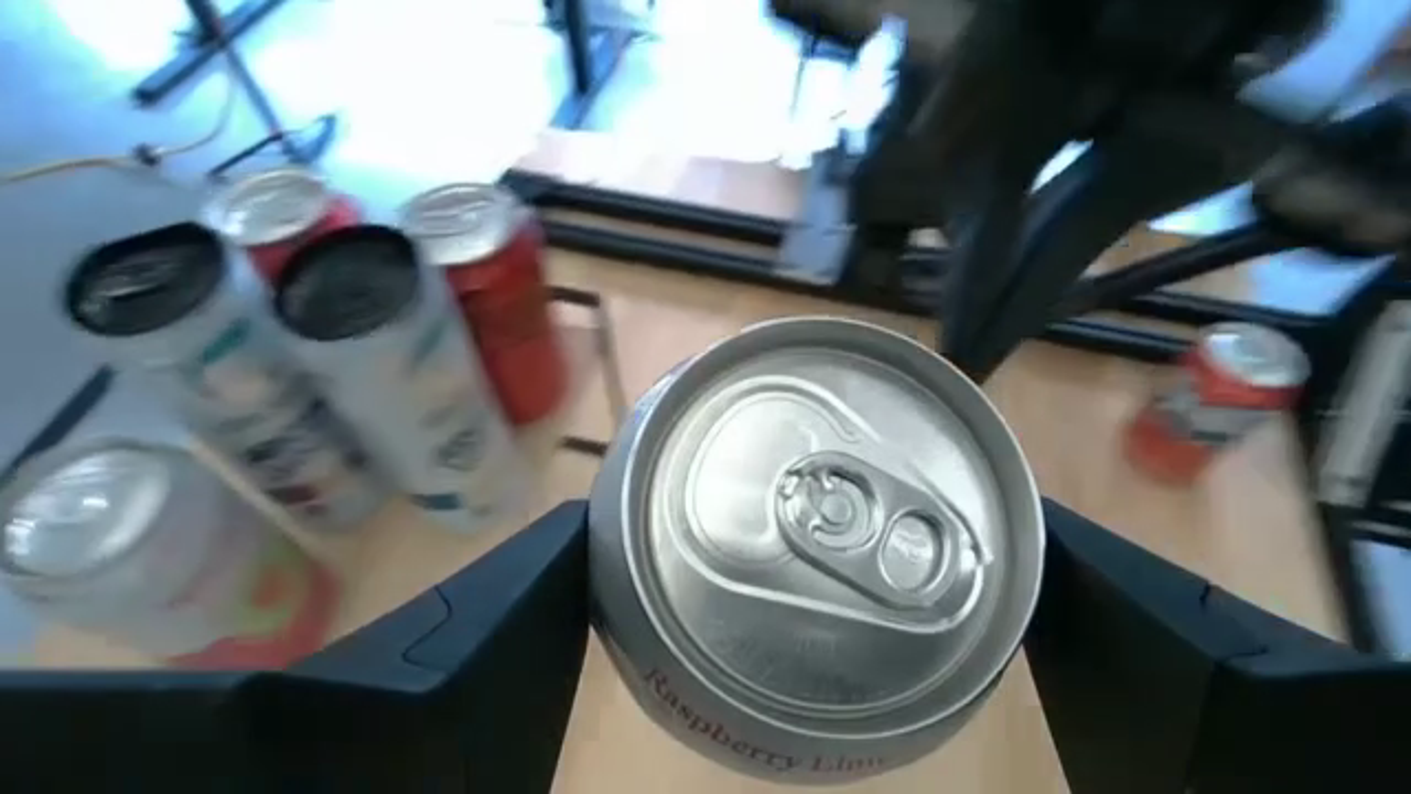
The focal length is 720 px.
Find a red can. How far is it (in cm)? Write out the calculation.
Pixel: (1242, 378)
Edges: (1159, 478), (1275, 331)
Apparent span = sqrt((1275 - 1159)^2 + (478 - 331)^2) = 187 px
Physical span ≈ 12.8 cm
Distance from the camera = focal length * physical span / apparent span = 720 * 12.8 / 187 = 49.3 cm
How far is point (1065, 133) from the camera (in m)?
0.163
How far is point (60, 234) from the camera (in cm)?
177.6
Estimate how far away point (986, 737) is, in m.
0.439
